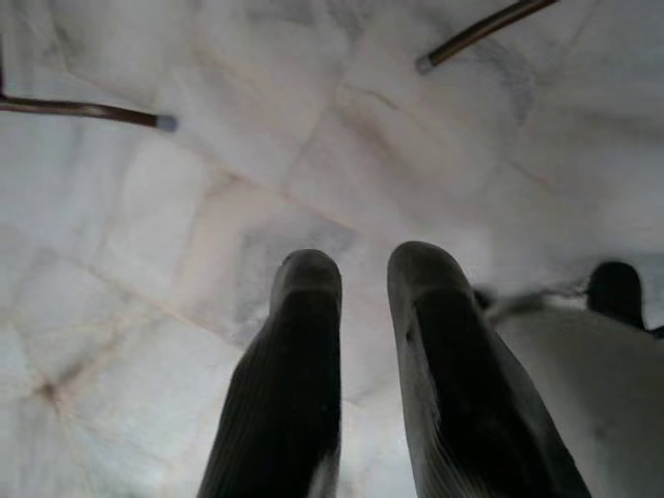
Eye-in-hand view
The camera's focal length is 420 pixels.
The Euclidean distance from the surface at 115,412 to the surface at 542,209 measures 30 in.
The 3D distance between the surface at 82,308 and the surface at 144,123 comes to 13 in.
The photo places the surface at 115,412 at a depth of 28 in.
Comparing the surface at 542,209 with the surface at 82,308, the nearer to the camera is the surface at 542,209.
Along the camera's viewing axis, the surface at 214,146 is 27 in out.
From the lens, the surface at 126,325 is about 28 in away.
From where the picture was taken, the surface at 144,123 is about 27 in away.
